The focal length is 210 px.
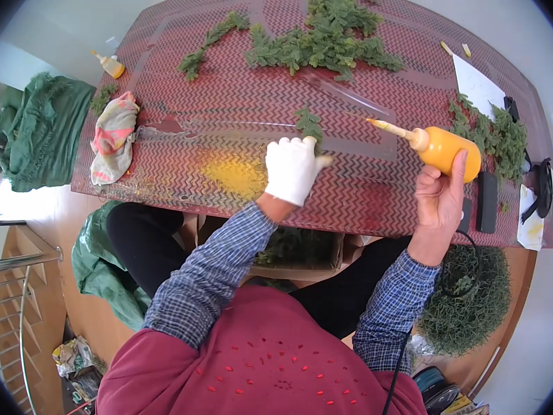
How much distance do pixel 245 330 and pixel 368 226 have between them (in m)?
0.30

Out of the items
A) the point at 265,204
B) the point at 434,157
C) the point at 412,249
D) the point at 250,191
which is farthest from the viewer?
the point at 250,191

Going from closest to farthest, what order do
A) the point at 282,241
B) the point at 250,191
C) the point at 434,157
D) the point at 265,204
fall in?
1. the point at 434,157
2. the point at 265,204
3. the point at 250,191
4. the point at 282,241

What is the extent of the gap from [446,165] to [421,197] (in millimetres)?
59

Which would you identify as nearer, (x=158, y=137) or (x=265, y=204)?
(x=265, y=204)

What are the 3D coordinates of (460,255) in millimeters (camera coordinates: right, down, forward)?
(786, 208, 640)

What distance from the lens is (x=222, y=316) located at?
0.31 m

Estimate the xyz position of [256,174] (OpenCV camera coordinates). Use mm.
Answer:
(-41, -66, 426)

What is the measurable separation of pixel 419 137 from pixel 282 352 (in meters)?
0.34

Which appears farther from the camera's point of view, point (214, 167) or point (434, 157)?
point (214, 167)

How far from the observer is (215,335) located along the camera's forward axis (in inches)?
9.80

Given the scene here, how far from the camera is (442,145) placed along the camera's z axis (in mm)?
200

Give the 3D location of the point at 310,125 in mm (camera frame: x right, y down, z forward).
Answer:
(68, -166, 402)

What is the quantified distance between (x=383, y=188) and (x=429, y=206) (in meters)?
0.17

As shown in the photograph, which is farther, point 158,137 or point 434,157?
point 158,137

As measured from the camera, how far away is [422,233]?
239mm

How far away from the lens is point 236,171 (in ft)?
1.42

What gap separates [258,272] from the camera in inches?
25.39

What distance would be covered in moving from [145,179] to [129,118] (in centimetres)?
18.2

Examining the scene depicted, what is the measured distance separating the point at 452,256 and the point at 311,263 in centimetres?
65.1

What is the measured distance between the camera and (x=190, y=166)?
0.44 m

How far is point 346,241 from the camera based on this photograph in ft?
2.35

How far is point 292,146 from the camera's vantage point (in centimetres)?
34.0
